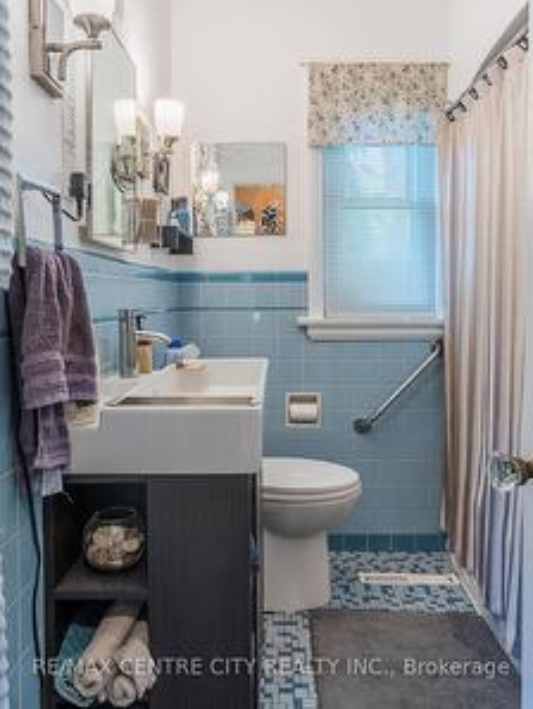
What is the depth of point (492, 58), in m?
2.035
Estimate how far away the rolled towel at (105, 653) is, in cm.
125.5
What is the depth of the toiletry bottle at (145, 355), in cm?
194.0
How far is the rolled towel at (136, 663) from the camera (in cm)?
128.3
